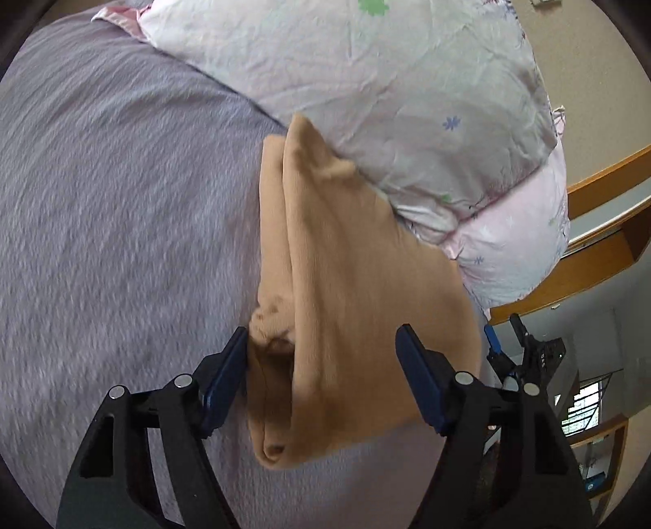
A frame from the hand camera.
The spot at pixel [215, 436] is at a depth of 8.6 centimeters.
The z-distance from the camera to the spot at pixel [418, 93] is 16.4 centimeters.
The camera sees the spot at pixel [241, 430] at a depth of 9.7 centimeters.
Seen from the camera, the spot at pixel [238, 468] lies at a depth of 8.6 centimeters.
